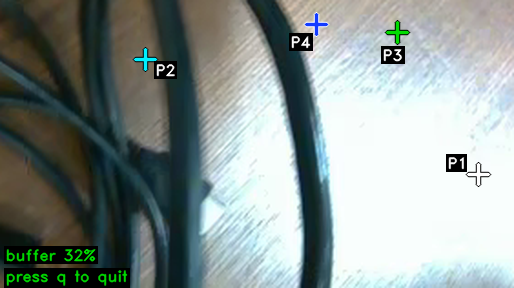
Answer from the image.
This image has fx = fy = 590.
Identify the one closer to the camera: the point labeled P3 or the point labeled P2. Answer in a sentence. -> Out of the point labeled P3 and the point labeled P2, closest to the camera is the point labeled P2.
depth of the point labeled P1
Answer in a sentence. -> Relative to the camera, the point labeled P1 sits at a depth of 34.2 centimeters.
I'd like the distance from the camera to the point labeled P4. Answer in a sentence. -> The distance between the lens and the point labeled P4 is 29.5 centimeters.
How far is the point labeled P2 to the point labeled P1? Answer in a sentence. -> Taking depth into account, the point labeled P2 and the point labeled P1 are 19.6 centimeters apart.
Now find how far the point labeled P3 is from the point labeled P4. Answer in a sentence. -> Taking depth into account, the point labeled P4 and the point labeled P3 are 5.1 centimeters apart.
